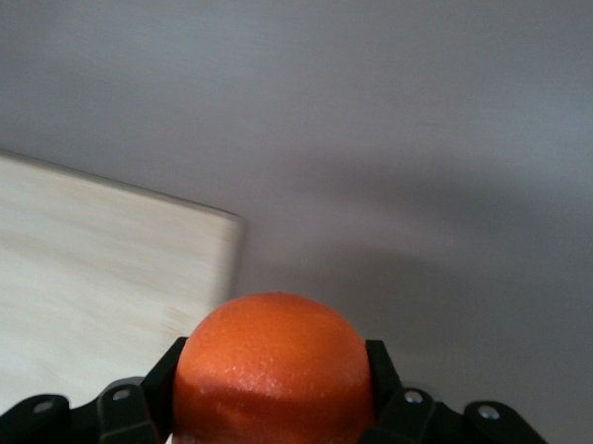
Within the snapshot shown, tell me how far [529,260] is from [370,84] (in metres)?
0.176

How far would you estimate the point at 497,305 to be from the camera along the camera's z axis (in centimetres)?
29.1

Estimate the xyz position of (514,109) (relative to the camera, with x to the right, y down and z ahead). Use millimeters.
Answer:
(148, -76, 254)

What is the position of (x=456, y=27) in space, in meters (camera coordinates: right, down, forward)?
(0.104, -0.126, 0.243)

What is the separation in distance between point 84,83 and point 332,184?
190mm

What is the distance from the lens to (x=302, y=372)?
11.7 cm

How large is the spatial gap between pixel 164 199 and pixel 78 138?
0.079 m

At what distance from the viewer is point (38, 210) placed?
0.936 ft

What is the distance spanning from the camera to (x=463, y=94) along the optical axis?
254 mm

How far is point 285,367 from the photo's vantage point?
4.62 inches

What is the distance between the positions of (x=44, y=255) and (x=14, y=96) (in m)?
0.118

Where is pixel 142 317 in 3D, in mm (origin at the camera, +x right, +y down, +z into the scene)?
(-122, 76, 304)

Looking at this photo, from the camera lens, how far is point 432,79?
25.3cm

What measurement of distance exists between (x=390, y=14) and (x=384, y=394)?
229mm

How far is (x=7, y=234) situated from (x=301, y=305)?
0.272 m

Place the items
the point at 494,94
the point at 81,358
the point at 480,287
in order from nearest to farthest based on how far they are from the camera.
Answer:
the point at 494,94
the point at 480,287
the point at 81,358

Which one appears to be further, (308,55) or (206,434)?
(308,55)

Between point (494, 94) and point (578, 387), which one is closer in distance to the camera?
point (494, 94)

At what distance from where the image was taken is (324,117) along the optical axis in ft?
0.868

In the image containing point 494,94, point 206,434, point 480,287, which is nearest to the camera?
point 206,434

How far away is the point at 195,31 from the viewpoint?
25.6 centimetres

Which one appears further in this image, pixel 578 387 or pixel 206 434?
pixel 578 387

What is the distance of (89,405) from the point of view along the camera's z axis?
115 mm
